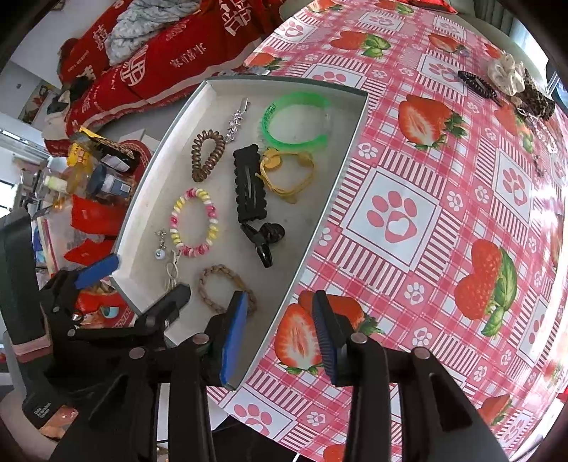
Relative to the camera, the point at x=173, y=309 sits at a depth of 5.2 inches.
The point at x=298, y=367 sits 6.9 inches from the camera.
The point at x=99, y=159 lies at roughly 18.1 inches from the camera.
The point at x=173, y=309 and the point at x=168, y=302 sit about 0.2 inches from each other.
Between the point at x=168, y=302 and the point at x=322, y=86, the one that lies farther from the camera is the point at x=322, y=86.
The point at x=252, y=315 has a depth from the camera of 7.3 inches.
From the lens, the point at x=241, y=130 is about 8.6 inches away.
The Euclidean distance from the point at x=252, y=315 to the point at x=241, y=130 measures 7.6 inches.
